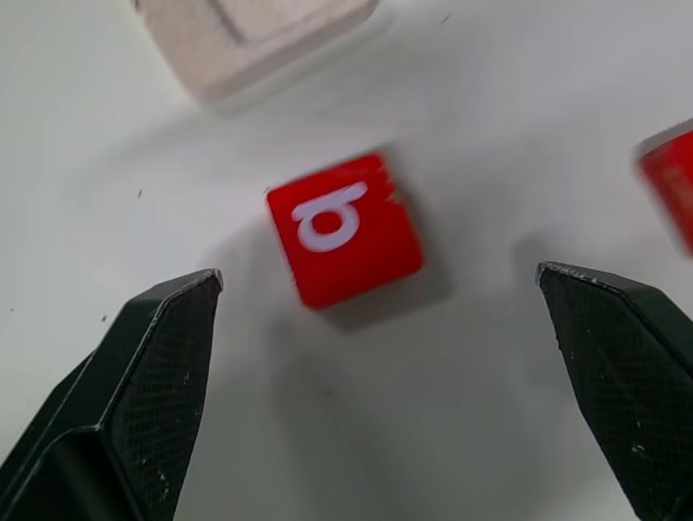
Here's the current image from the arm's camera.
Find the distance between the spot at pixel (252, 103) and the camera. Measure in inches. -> 5.0 in.
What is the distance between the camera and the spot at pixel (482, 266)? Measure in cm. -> The camera is 12.0 cm from the spot at pixel (482, 266).
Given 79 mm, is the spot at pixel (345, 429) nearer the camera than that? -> No
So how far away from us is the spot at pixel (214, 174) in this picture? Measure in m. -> Roughly 0.126 m from the viewpoint.
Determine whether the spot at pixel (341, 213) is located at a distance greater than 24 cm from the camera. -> No
